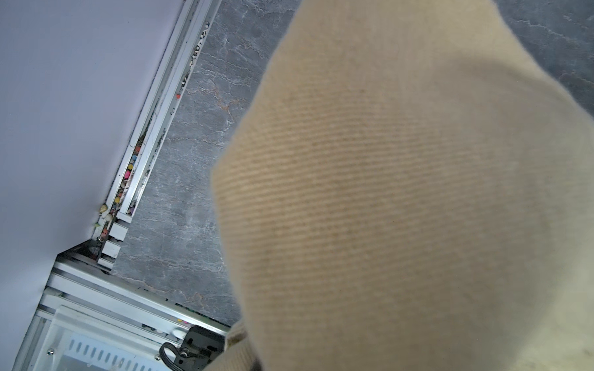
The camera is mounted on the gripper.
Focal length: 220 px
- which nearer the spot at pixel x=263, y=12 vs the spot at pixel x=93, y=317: the spot at pixel x=263, y=12
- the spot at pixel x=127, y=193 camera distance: 345 millimetres
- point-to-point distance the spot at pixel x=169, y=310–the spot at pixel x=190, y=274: 66 millimetres
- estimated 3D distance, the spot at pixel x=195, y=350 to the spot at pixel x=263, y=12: 504 millimetres
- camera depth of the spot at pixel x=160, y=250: 344 millimetres
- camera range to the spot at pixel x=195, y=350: 380 millimetres
